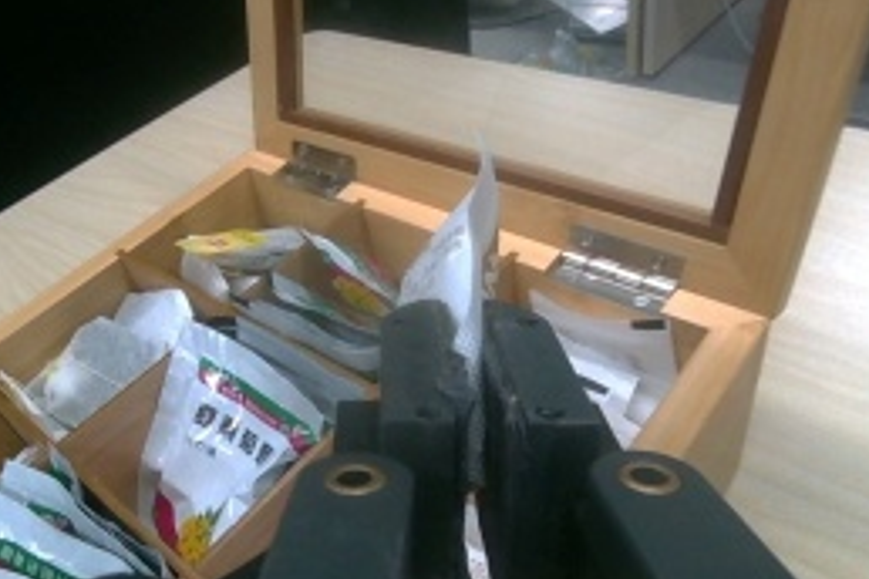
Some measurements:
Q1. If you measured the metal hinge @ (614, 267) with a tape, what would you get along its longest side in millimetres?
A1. 36 mm

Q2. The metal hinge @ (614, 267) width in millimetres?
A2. 19 mm

